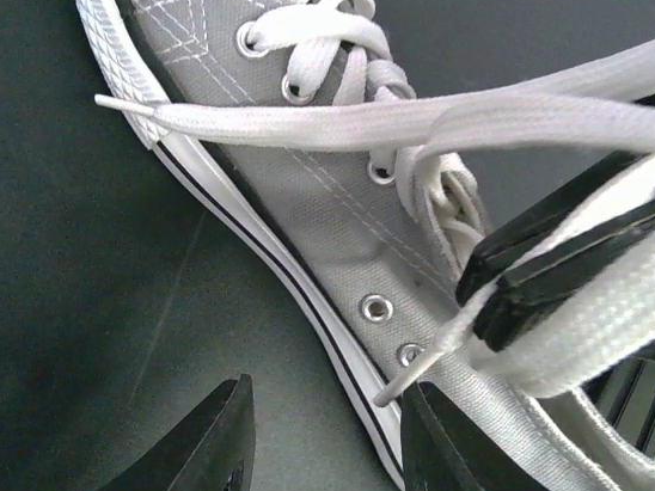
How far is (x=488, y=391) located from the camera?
0.128 m

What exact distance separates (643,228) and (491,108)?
2.8 cm

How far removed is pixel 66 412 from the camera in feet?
0.385

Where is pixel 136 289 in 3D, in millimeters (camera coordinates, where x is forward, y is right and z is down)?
(133, -54, 13)

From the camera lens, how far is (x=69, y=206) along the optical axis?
0.128 meters

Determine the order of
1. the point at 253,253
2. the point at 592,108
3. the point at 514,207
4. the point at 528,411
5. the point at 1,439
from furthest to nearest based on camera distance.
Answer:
the point at 514,207 → the point at 253,253 → the point at 528,411 → the point at 1,439 → the point at 592,108

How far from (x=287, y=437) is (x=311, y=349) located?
0.097ft

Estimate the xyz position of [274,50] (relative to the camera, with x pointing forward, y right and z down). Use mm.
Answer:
(120, -14, -50)

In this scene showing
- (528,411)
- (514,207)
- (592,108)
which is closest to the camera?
(592,108)

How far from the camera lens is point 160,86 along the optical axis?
12.4cm

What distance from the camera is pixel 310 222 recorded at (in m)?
0.127

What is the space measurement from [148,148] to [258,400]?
85 mm

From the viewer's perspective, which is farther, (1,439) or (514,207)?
(514,207)

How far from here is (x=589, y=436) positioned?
0.134 meters

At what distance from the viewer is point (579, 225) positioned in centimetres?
6.3

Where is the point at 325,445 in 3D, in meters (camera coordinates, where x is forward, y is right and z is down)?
(0.157, -0.001, 0.067)

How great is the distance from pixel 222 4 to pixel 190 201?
2.31 inches

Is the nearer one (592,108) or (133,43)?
(592,108)

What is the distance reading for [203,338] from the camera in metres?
0.141

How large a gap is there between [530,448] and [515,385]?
2.98 inches

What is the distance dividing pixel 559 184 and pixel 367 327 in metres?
0.215

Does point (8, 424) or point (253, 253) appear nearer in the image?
point (8, 424)

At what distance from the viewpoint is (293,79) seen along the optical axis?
0.120m
